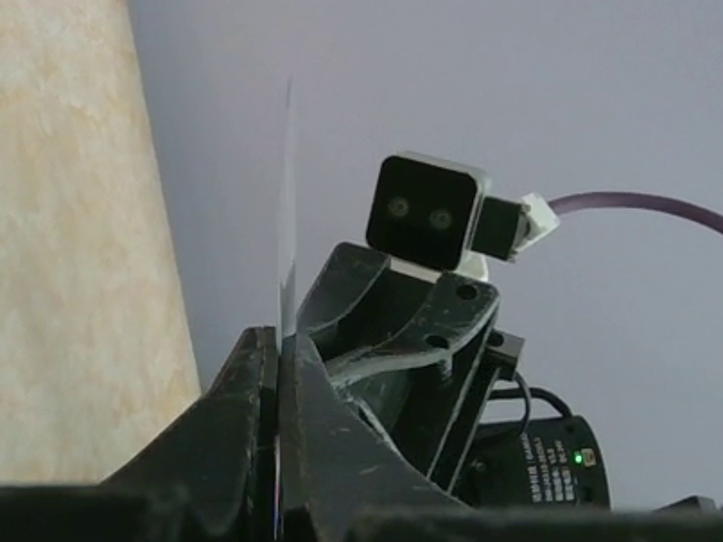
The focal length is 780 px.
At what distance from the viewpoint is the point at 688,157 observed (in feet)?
2.367

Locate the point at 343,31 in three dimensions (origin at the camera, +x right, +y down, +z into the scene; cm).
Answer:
(-1.9, -22.5, 72.6)

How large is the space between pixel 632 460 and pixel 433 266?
53.3 cm

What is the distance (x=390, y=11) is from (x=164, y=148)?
0.253 metres

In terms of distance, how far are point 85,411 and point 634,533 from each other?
501 millimetres

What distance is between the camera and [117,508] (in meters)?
0.032

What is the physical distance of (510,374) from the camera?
289mm

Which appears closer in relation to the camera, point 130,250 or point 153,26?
point 130,250

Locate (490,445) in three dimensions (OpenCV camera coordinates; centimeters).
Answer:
(5.2, 7.3, 33.3)

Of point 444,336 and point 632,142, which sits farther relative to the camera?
point 632,142

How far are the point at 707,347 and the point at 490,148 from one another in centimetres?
27.0

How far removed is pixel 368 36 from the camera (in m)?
0.725

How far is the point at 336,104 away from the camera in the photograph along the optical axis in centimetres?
73.5

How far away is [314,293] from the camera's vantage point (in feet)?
0.873

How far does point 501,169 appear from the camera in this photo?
2.404 feet

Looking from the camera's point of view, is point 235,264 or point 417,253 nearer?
point 417,253

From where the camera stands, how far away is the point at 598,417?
764 mm

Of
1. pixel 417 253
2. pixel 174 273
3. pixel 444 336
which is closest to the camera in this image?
pixel 444 336

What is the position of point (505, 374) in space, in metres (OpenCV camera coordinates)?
(0.051, 0.037, 0.289)

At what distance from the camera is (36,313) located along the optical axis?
1.460 ft

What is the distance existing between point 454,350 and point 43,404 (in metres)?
0.290

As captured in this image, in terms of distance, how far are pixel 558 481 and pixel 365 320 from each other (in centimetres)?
11.6

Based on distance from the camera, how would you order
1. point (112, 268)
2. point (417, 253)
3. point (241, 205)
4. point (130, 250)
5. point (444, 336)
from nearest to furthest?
point (444, 336), point (417, 253), point (112, 268), point (130, 250), point (241, 205)
